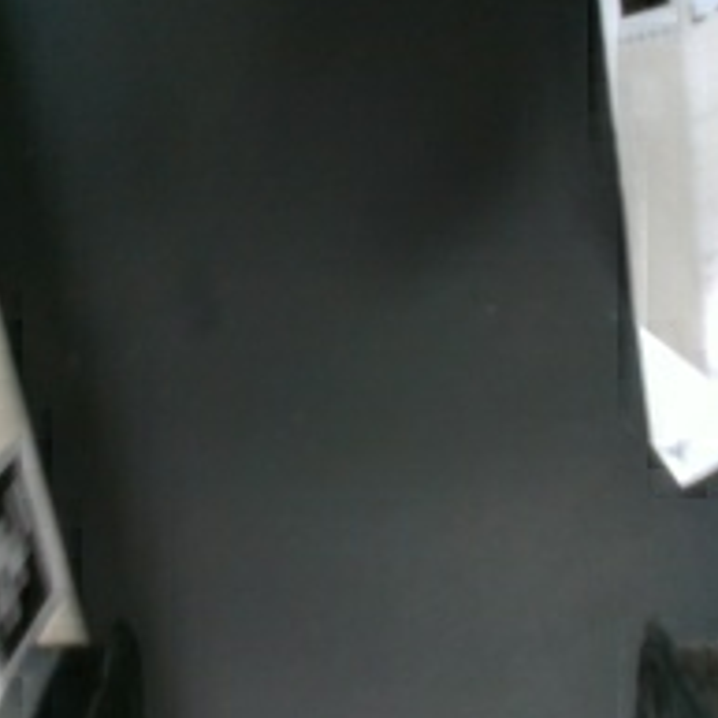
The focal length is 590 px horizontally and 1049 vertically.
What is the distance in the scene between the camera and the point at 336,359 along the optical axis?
141 mm

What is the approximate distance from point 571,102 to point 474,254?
28 mm

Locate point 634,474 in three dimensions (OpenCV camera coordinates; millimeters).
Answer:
(68, 16, 146)

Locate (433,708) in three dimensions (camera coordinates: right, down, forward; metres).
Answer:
(0.019, 0.052, 0.153)

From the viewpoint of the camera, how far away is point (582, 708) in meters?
0.154

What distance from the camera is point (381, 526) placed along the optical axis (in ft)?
0.482

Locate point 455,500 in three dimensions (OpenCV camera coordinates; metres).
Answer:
(0.024, 0.020, 0.146)

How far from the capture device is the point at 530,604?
0.150 metres

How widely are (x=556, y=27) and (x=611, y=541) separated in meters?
0.072

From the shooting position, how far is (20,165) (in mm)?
135

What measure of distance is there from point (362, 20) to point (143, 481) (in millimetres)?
81

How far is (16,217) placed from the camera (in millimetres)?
136

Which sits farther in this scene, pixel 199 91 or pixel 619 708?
pixel 619 708

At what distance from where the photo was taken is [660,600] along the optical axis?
15.0cm

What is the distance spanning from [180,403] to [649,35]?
11.2cm

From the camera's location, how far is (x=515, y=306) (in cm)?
14.0

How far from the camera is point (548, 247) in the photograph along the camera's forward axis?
13.8 cm
